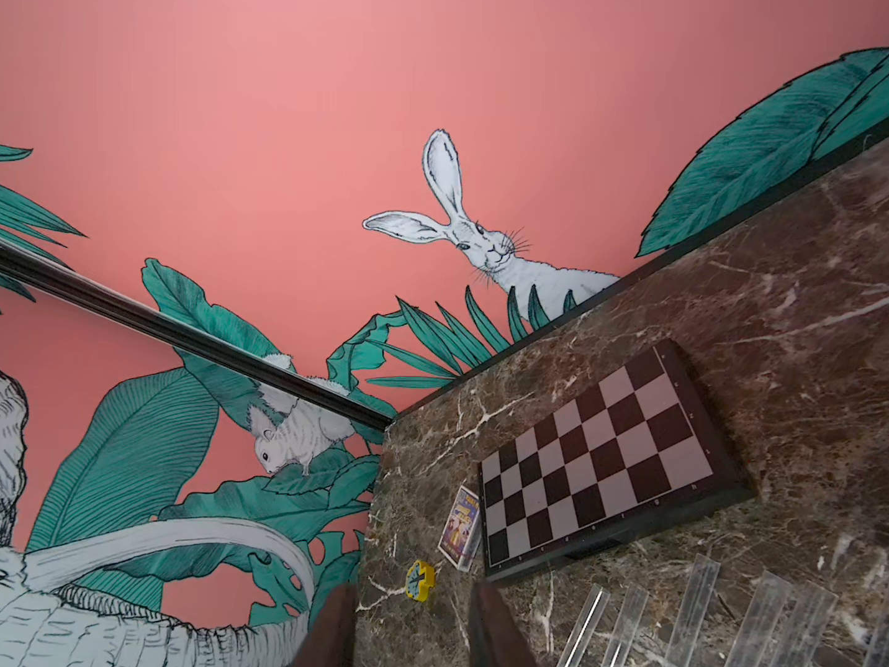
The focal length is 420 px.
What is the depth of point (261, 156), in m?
0.509
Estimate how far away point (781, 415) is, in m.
0.321
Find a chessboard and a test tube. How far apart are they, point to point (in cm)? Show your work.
Chessboard: at (624, 464), depth: about 38.5 cm
Test tube: at (624, 630), depth: about 35.6 cm
Gap across the image: about 12.6 cm
Depth gap = 38.5 - 35.6 = 2.9 cm
Total distance = sqrt(gap across the image^2 + depth gap^2) = sqrt(12.6^2 + 2.9^2) = 12.9 cm
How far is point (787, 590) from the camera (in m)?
0.279
